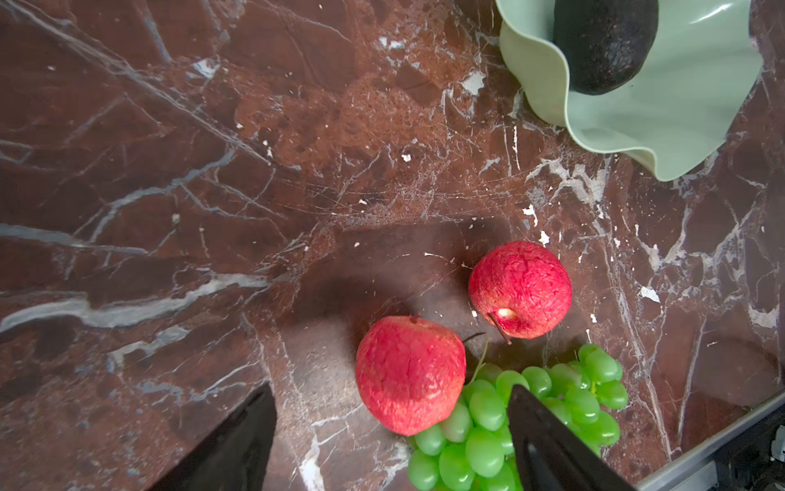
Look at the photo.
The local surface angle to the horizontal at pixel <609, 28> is 51°.
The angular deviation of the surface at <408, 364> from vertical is 56°.
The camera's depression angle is 72°.
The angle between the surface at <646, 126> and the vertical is 31°.
